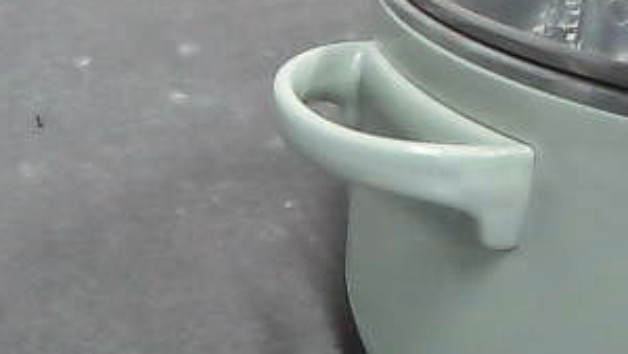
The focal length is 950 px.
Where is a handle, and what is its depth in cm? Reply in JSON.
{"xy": [480, 174], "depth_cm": 20.8}
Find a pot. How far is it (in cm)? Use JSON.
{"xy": [624, 258], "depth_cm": 20.0}
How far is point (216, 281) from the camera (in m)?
0.377
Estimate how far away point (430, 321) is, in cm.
25.4
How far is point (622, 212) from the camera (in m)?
0.196
